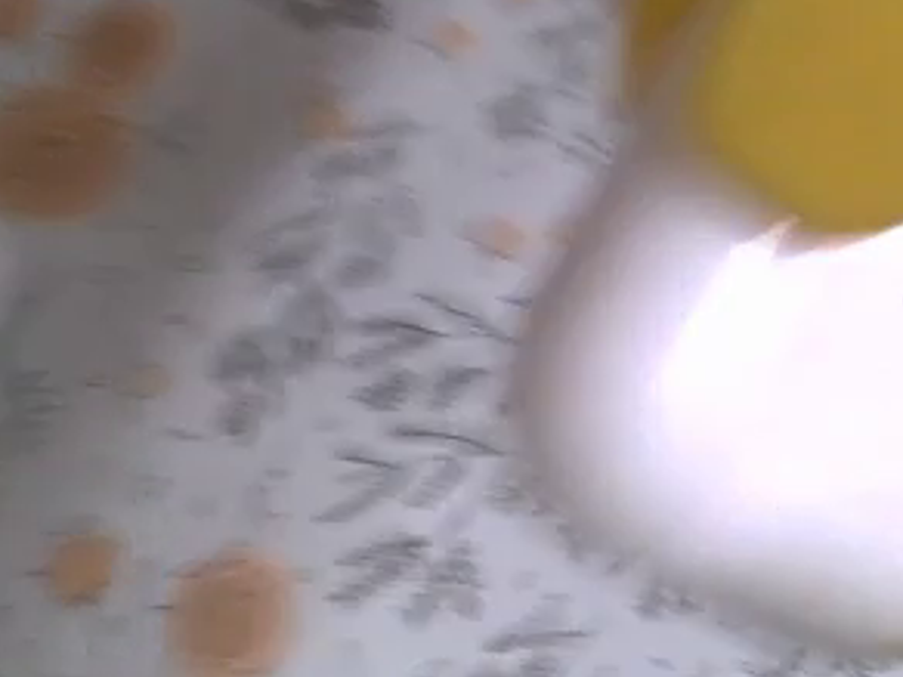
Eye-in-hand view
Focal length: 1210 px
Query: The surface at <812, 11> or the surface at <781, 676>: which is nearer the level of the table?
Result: surface at <781, 676>
